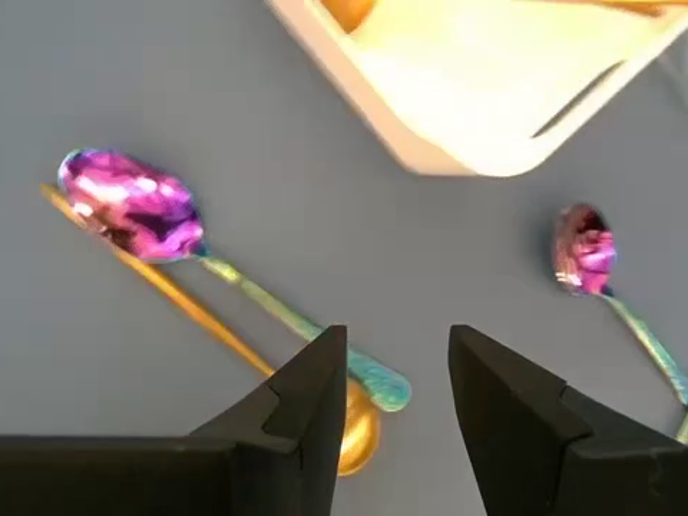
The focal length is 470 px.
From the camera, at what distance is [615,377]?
0.940 ft

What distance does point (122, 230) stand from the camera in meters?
0.203

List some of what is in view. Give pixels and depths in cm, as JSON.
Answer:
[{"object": "iridescent spoon", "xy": [132, 208], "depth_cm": 20.0}]

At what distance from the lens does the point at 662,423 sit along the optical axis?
0.296 m

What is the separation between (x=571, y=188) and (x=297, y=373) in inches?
9.75

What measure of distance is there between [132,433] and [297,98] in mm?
190

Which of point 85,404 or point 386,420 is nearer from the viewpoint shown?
point 85,404

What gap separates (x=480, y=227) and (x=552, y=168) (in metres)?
0.057

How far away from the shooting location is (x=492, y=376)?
7.9 centimetres

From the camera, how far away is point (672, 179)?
0.933ft

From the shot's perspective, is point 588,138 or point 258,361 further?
point 588,138

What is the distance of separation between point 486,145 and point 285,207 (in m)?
0.104

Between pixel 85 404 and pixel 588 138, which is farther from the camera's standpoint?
pixel 588 138

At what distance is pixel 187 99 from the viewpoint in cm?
22.8

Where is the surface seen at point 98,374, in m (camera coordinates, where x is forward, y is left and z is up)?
(0.229, 0.121, -0.058)

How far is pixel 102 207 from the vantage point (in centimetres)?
19.7

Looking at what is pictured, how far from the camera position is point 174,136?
0.750 feet

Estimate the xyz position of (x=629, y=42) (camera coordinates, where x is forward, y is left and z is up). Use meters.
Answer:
(0.202, -0.127, 0.095)
